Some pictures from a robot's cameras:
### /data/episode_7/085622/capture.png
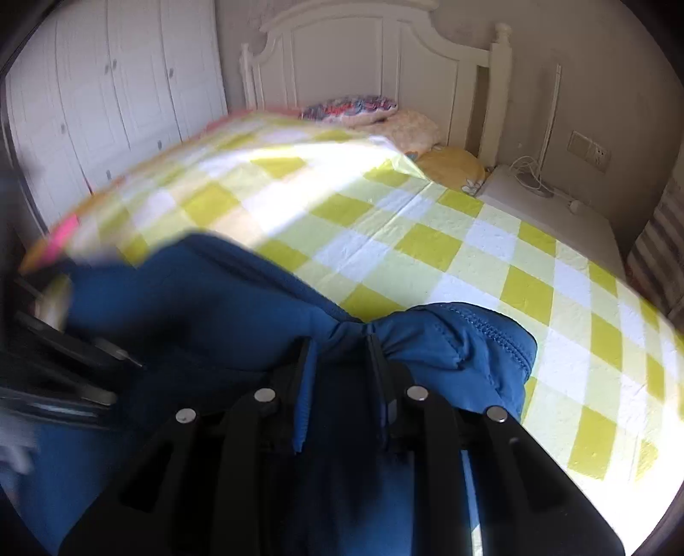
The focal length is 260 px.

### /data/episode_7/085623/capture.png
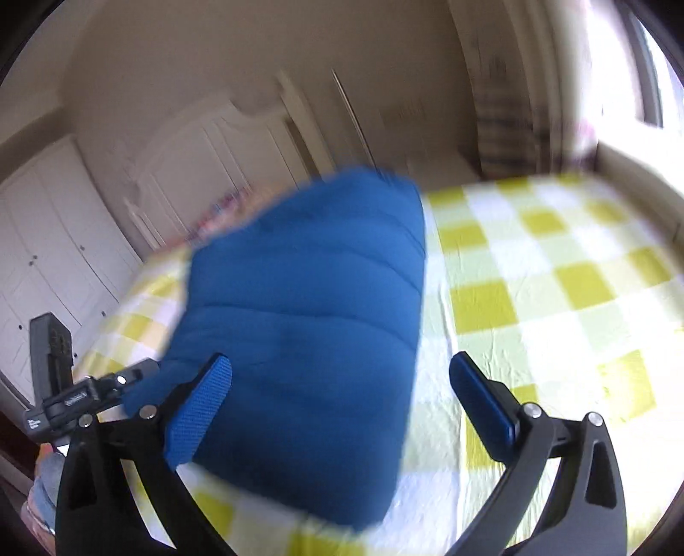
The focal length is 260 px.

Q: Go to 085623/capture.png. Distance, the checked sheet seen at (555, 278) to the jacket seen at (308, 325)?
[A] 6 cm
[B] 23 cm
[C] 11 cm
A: B
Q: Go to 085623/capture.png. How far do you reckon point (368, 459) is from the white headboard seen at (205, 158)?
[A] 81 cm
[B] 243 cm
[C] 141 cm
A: C
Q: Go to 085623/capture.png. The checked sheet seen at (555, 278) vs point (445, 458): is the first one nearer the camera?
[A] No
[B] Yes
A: A
